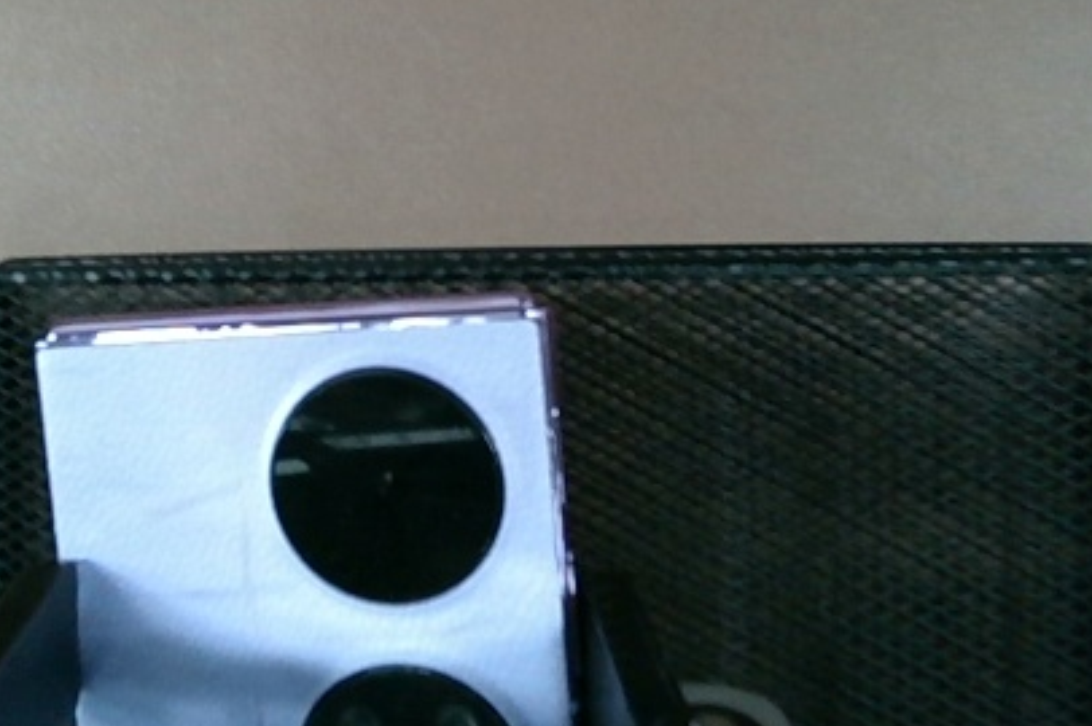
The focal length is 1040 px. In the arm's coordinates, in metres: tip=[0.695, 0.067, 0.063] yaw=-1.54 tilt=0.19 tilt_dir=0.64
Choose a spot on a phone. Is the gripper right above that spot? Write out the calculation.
Phone: at (318, 471)
Spot straight below the gripper: (336, 611)
Offset right in the picture ≈ 0.001 m
Offset up in the picture ≈ 0.025 m
Picture right, in the arm's axes = (cos(yaw), sin(yaw)) = (cos(-1.54), sin(-1.54)) = (0.031, -1.000)
Picture up, in the arm's axes = (-sin(yaw), cos(yaw)) = (1.000, 0.031)
Move = offset right * picture right + offset up * picture up = 0.001 * (0.031, -1.000) + 0.025 * (1.000, 0.031) = (0.025, 0.000) m
Target = tip + move = (0.695, 0.067) + (0.025, 0.000) = (0.720, 0.067) m
Length of the move = sqrt(0.025^2 + 0.000^2) = 0.025 m
Lined up (within 0.02 m)? 0.025 >= 0.02, so no
